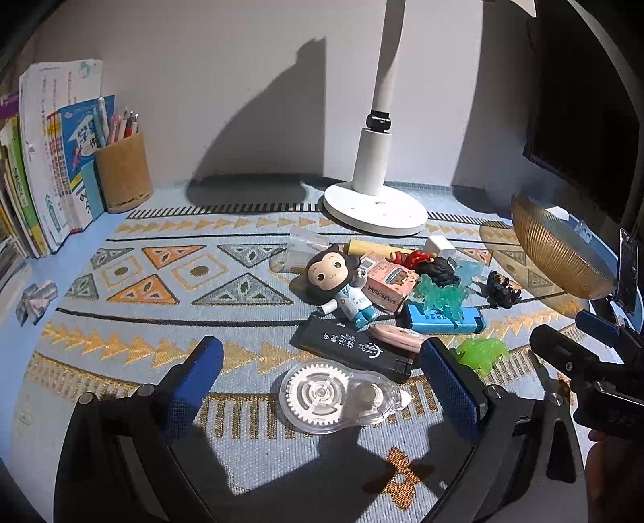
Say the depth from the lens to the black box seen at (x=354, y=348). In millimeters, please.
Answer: 159
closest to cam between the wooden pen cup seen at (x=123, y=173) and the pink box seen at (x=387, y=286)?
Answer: pink box
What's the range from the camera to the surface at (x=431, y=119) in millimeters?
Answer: 358
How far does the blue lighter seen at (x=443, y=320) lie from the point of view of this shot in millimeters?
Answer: 183
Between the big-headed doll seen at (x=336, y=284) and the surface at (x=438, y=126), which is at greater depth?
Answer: surface at (x=438, y=126)
